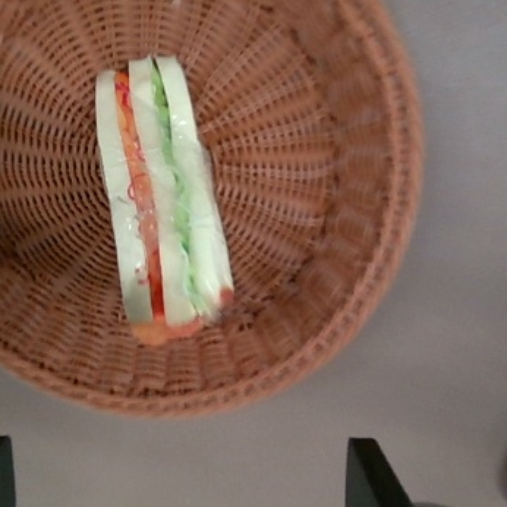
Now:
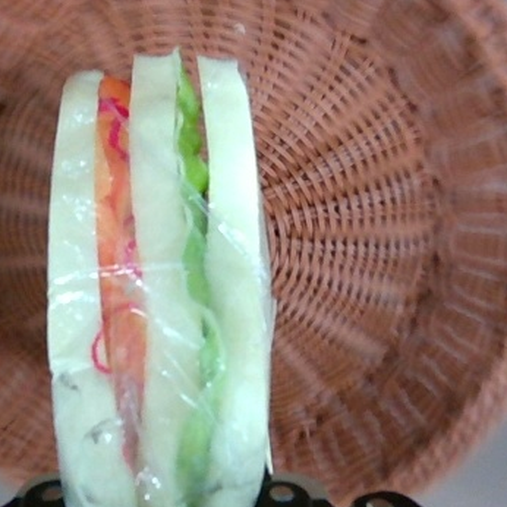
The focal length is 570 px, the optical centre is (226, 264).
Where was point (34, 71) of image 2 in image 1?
[18, 37]
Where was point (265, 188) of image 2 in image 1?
[201, 124]
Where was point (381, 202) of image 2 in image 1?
[290, 134]
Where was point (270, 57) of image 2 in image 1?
[200, 23]
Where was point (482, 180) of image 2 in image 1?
[360, 112]
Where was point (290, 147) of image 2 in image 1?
[218, 91]
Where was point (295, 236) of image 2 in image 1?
[225, 162]
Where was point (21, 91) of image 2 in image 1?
[7, 54]
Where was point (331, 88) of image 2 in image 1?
[247, 46]
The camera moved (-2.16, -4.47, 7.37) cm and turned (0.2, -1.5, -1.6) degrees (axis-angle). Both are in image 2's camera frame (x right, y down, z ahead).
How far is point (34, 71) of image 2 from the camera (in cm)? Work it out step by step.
Same point in image 1: (18, 37)
Lens distortion: small
Corrected for the turn = (18, 37) rotated by (-0.2, 1.5, 1.6) degrees = (41, 36)
Shift in y = 36 - 71 = -35 px
Pixels from centre = 36 - 264 = -228 px
Depth = (focal length * move down - pixels from centre * move ahead) / shift = (570 * (-4.47) - (-228) * 7.37) / (-35) = (-2547.9 - (-1680.36)) / (-35) = -867.54 / (-35) = 24.8 cm
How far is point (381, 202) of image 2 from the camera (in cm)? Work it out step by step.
Same point in image 1: (290, 134)
Lens distortion: small
Corrected for the turn = (290, 134) rotated by (-0.2, 1.5, 1.6) degrees = (309, 138)
Shift in x = 309 - 381 = -72 px
Pixels from centre = 309 - 226 = 83 px
Depth = (focal length * move right - pixels from centre * move ahead) / shift = (570 * (-2.16) - 83 * 7.37) / (-72) = (-1231.2 - 611.71) / (-72) = -1842.91 / (-72) = 25.6 cm
